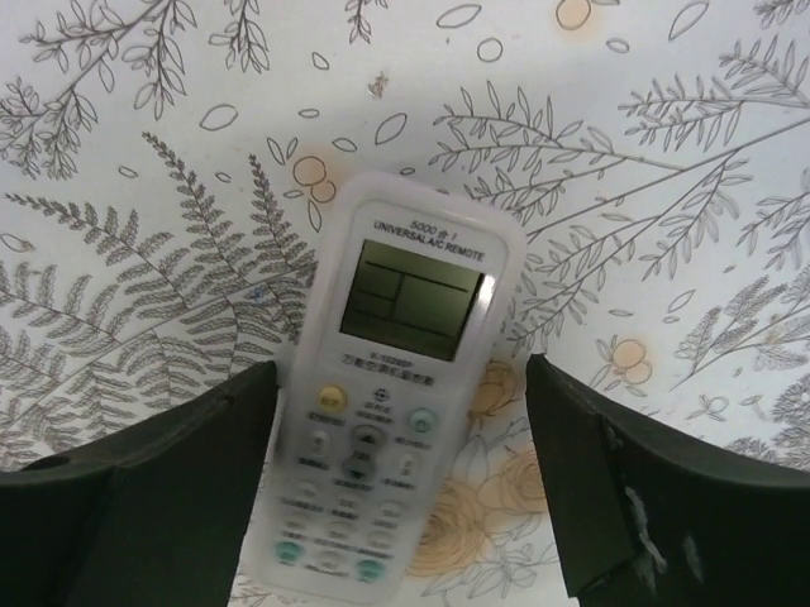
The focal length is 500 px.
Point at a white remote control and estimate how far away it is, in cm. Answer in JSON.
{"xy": [420, 264], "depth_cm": 12.1}
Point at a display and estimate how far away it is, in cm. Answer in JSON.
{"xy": [411, 300], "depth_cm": 12.3}
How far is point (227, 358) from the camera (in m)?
0.151
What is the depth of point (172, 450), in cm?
8.3
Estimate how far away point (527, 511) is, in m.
0.170
